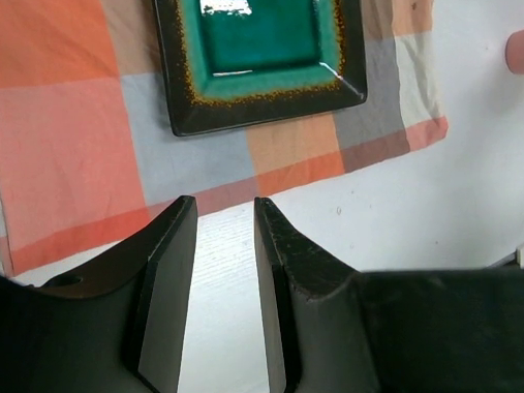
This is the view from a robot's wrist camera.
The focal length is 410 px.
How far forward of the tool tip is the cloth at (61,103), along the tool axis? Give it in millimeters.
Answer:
126 mm.
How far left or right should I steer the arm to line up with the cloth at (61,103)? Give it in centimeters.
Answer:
Left by 11.7 cm.
